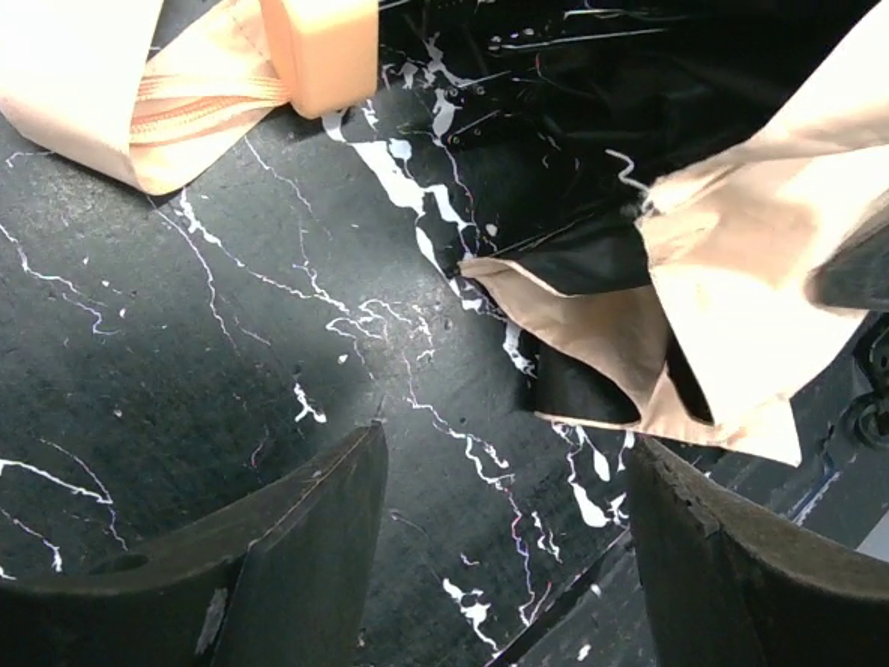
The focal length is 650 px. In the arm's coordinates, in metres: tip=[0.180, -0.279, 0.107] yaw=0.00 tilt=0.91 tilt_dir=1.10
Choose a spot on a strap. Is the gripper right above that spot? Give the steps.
Strap: at (69, 111)
Spot straight below the gripper: (375, 396)
Gap right in the picture ≈ -0.084 m
Gap up in the picture ≈ 0.079 m
Picture right, in the arm's axes = (cos(yaw), sin(yaw)) = (cos(0.00), sin(0.00)) = (1.000, 0.000)
Picture up, in the arm's axes = (-sin(yaw), cos(yaw)) = (0.000, 1.000)
Move = gap right × picture right + gap up × picture up = -0.084 × (1.000, 0.000) + 0.079 × (0.000, 1.000) = (-0.084, 0.079) m
Goal = tip + move = (0.180, -0.279) + (-0.084, 0.079) = (0.096, -0.200) m
Length of the move = √((-0.084)² + 0.079²) = 0.115 m
Lined up (within 0.02 m)? 0.115 ≥ 0.02, so no
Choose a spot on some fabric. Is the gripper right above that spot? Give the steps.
Fabric: at (750, 217)
Spot straight below the gripper: (375, 396)
Gap right in the picture ≈ 0.074 m
Gap up in the picture ≈ 0.056 m
Picture right, in the arm's axes = (cos(yaw), sin(yaw)) = (cos(0.00), sin(0.00)) = (1.000, 0.000)
Picture up, in the arm's axes = (-sin(yaw), cos(yaw)) = (0.000, 1.000)
Move = gap right × picture right + gap up × picture up = 0.074 × (1.000, 0.000) + 0.056 × (0.000, 1.000) = (0.074, 0.056) m
Goal = tip + move = (0.180, -0.279) + (0.074, 0.056) = (0.254, -0.223) m
Length of the move = √(0.074² + 0.056²) = 0.093 m
Lined up (within 0.02 m)? 0.093 ≥ 0.02, so no
